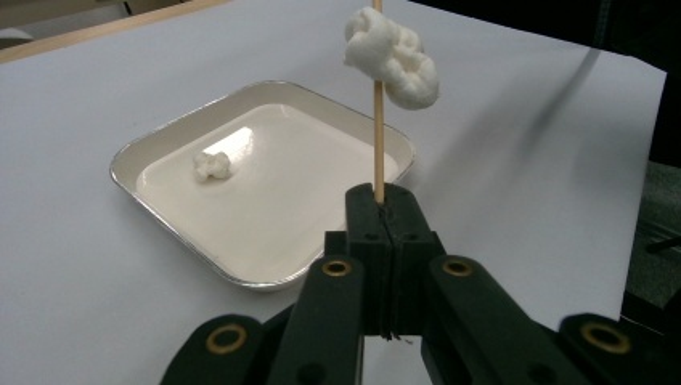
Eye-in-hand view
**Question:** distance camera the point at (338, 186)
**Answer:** 22.7 centimeters.

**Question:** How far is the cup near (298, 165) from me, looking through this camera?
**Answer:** I'd need a view that shows the cup, and this one doesn't.

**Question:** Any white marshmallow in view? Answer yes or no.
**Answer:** yes

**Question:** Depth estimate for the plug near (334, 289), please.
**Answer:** No plug in view, so I can't say.

